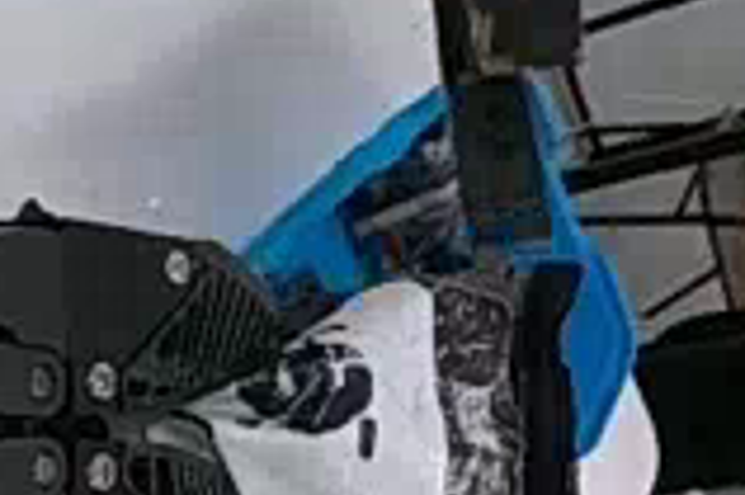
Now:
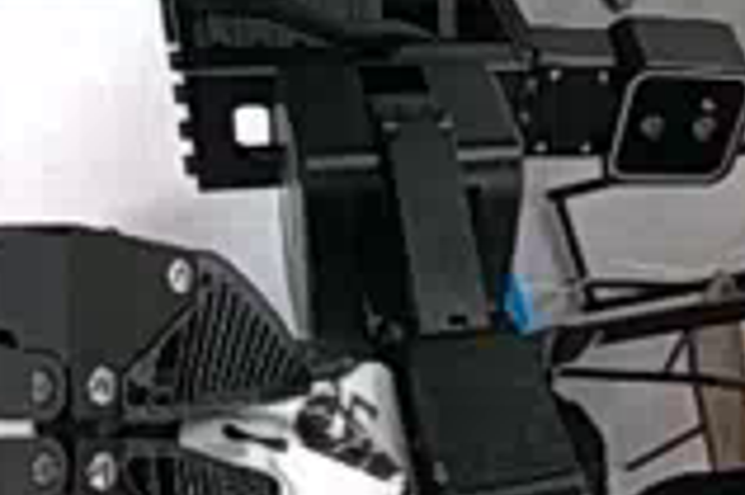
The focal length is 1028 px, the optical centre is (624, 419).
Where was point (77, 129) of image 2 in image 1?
out of view
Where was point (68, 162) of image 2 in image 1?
out of view
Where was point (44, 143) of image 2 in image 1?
out of view
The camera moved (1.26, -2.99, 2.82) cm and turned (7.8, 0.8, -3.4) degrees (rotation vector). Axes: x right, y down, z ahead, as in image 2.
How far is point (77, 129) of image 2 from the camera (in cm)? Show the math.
Same point in image 1: out of view, so can't triangulate
Depth ≈ 43.8 cm
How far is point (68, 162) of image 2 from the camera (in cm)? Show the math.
Same point in image 1: out of view, so can't triangulate
Depth ≈ 43.2 cm
